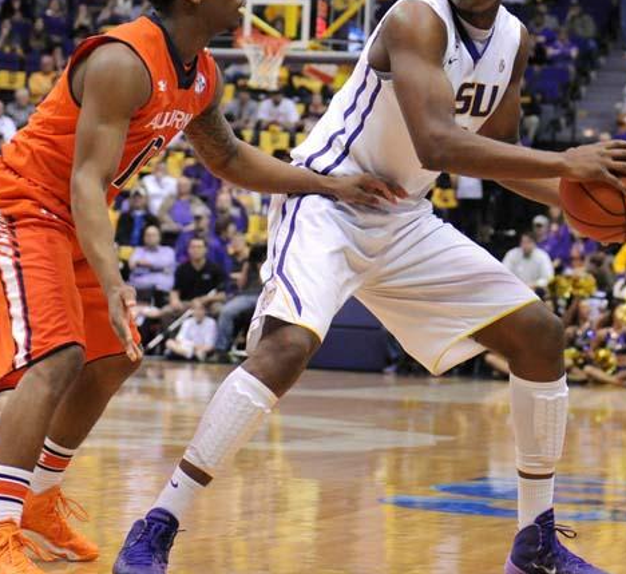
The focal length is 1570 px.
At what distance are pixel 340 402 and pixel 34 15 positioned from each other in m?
12.0

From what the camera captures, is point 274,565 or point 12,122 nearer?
point 274,565

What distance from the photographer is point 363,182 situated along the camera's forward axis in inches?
178

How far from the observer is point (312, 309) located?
425cm

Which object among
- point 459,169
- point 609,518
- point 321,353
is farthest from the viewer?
point 321,353

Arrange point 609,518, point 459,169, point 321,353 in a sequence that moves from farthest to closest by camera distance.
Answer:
point 321,353 → point 609,518 → point 459,169

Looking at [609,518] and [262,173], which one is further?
[609,518]

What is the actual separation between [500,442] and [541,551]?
14.1 ft

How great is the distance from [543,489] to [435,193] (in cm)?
1272

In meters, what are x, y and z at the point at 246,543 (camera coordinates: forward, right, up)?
(4.90, -0.21, -0.80)

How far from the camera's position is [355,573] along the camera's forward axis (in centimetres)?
446

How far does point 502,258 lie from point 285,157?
8.15 feet

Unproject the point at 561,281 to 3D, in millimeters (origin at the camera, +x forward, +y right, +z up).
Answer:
(15103, 2380, 52)

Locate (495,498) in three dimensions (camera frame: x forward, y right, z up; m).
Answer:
(6.24, 0.72, -0.83)

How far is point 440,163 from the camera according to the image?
166 inches

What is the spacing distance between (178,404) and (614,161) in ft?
21.6

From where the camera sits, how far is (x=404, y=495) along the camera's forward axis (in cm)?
621

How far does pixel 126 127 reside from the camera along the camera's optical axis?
4.15 meters

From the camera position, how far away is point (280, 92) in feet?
62.0

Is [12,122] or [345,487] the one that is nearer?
[345,487]

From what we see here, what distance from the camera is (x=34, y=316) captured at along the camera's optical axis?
4.12 meters

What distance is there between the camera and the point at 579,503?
6.15 m

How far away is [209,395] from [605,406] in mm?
3074
